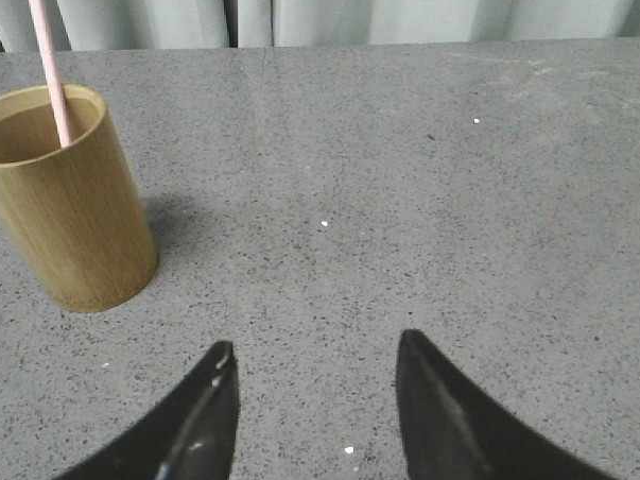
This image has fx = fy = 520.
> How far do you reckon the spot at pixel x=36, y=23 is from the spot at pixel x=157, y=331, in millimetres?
About 199 millimetres.
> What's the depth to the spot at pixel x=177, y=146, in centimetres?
It's 48.6 centimetres away.
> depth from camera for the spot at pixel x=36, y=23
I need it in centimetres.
Approximately 30.1 centimetres.
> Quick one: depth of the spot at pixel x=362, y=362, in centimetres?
Maybe 32.8 centimetres.
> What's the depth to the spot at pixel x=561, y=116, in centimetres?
51.3 centimetres, roughly.
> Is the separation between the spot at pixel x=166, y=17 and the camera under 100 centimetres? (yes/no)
yes
